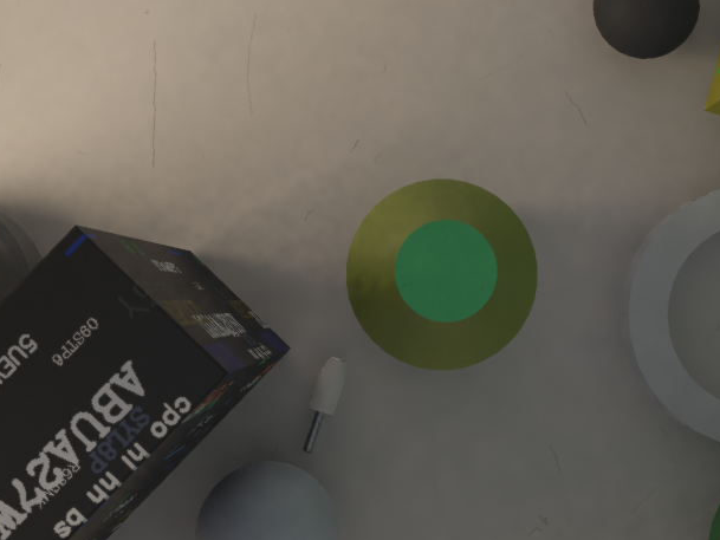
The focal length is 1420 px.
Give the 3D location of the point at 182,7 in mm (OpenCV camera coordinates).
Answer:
(-75, -111, 600)

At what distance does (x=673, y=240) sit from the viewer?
22.33 inches

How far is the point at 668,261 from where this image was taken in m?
0.567

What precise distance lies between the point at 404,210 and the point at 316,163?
149 mm

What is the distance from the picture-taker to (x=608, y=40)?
57.1 centimetres

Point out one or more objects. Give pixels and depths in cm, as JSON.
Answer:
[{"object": "bottle", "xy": [441, 274], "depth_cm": 41.4}, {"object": "ball", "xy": [646, 5], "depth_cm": 55.1}, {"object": "plug", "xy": [325, 397], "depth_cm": 58.4}]

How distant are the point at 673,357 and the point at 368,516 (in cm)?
14.3

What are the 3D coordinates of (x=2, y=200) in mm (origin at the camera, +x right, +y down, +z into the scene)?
(-150, -29, 601)

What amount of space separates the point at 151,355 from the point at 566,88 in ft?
0.880

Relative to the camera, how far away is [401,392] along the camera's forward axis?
0.594 meters

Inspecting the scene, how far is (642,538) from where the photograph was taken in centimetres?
58.9

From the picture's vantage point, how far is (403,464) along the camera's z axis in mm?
593

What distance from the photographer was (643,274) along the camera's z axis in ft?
1.861

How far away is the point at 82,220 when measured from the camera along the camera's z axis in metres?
0.600
